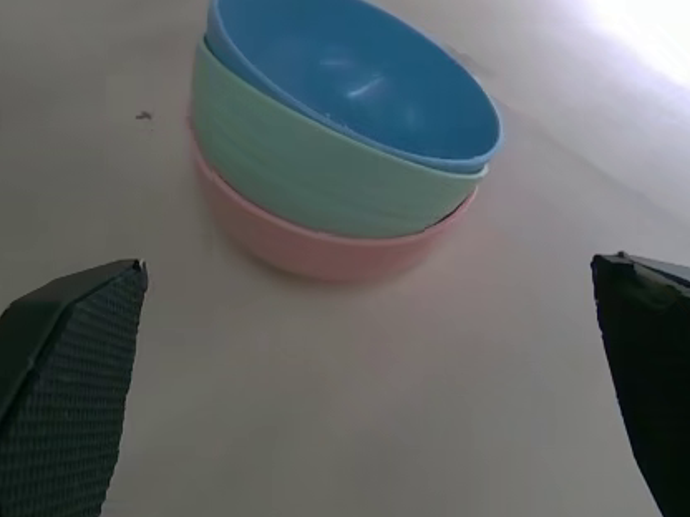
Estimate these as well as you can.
1. Note to self: check how much farther the spot at (163, 212) is from the camera than the spot at (657, 372). A rough figure will do.
20 cm
2. What's the range from the camera to the spot at (649, 108)? A rough figure will do.
51 cm
3. How far into the scene is the spot at (412, 106), counting from the camera? A rough figure will do.
33 cm
4. please estimate depth for the spot at (34, 410)
A rough figure will do.
6 cm
5. Is the spot at (77, 292) less than 20 cm out from the lens? (Y/N)
Y
